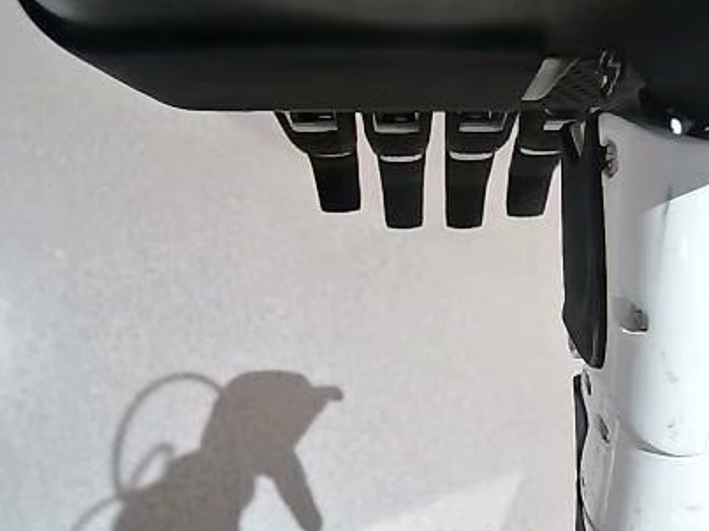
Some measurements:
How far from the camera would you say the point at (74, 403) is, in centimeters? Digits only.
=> 57.1
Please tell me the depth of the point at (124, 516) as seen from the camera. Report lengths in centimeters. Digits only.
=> 54.0
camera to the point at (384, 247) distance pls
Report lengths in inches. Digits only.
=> 28.2
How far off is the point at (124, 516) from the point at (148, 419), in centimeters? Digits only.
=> 8.4
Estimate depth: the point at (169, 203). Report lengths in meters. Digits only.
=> 0.678
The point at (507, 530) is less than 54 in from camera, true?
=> yes
